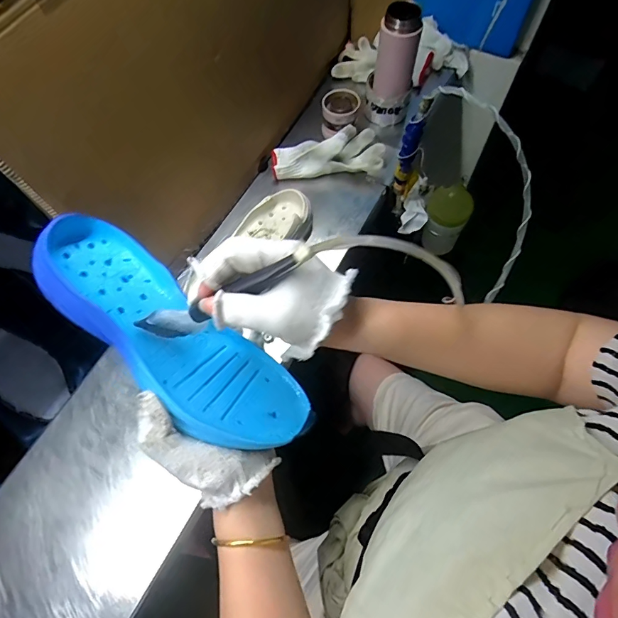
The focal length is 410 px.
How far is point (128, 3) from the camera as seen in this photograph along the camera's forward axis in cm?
43.1

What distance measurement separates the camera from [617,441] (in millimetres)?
227

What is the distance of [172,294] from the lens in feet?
1.205

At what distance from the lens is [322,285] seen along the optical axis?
295mm

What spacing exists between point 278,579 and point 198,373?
0.173m

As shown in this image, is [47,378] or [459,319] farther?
[47,378]

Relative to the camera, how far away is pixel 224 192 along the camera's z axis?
0.662 metres

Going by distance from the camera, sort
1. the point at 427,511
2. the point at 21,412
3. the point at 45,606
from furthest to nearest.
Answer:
the point at 21,412 → the point at 45,606 → the point at 427,511

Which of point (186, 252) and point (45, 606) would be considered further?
point (186, 252)

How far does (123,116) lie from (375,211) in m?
0.416

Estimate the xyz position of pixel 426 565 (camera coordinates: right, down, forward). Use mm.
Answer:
(65, 141, 225)

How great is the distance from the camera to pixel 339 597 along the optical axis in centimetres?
38.4

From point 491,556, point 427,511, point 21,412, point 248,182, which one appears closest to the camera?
point 491,556

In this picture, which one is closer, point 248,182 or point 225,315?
point 225,315

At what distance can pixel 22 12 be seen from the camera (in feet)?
1.016

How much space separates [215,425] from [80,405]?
33.4 cm

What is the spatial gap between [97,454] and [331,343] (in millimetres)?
392

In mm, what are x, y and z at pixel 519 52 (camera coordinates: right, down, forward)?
(419, -509, 812)

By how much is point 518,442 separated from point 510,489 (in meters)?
0.042

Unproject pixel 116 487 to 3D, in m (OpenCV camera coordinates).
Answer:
(-0.244, 0.227, 0.519)

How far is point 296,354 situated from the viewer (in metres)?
0.313

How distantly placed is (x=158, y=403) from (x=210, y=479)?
71 mm

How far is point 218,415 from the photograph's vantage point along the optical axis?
33.6 centimetres
